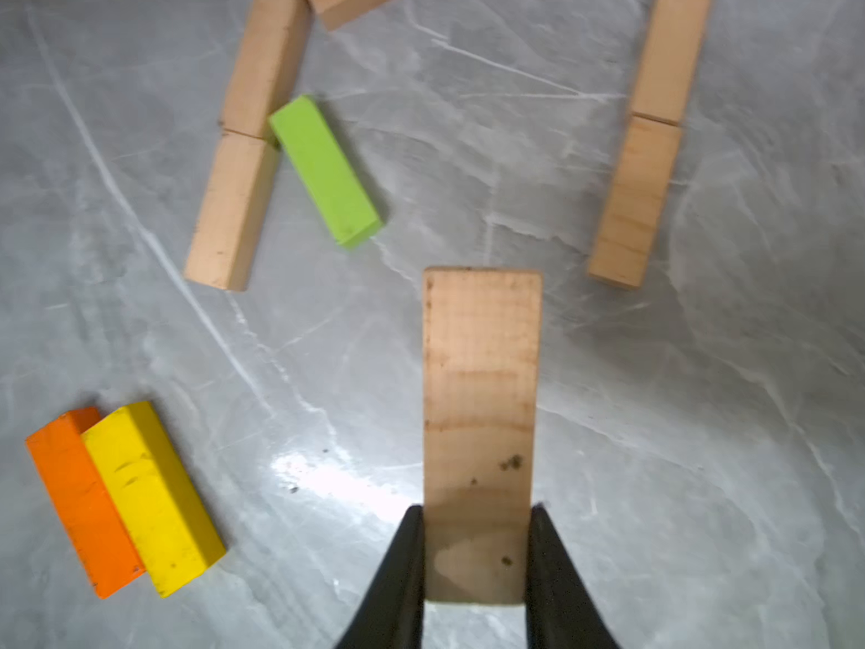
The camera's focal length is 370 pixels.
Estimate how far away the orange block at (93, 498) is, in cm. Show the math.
Actual size ≈ 8.7 cm
Endpoints: (58, 418), (130, 581)
Apparent size = √((130 - 58)² + (581 - 418)²) = 178 px
Depth = focal length × actual size / apparent size = 370 × 8.7 / 178 = 18.1 cm
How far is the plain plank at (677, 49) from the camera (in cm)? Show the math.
Actual size ≈ 2.6 cm
Endpoints: (645, 42), (698, 55)
Apparent size = √((698 - 645)² + (55 - 42)²) = 55 px
Depth = focal length × actual size / apparent size = 370 × 2.6 / 55 = 17.5 cm
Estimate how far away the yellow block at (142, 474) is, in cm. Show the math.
Actual size ≈ 8.9 cm
Endpoints: (111, 413), (195, 577)
Apparent size = √((195 - 111)² + (577 - 413)²) = 184 px
Depth = focal length × actual size / apparent size = 370 × 8.9 / 184 = 17.9 cm
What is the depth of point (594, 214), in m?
0.20
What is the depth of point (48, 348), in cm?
21.3
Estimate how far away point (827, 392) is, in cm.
18.6
